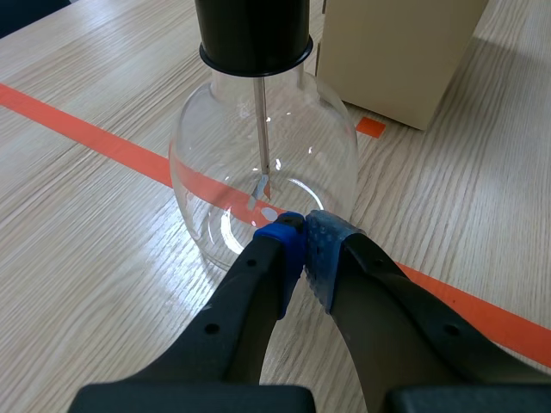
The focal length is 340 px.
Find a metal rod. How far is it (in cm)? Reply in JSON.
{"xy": [259, 81], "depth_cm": 11.4}
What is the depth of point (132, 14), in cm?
38.0
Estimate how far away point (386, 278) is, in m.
0.08
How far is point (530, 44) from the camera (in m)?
0.34
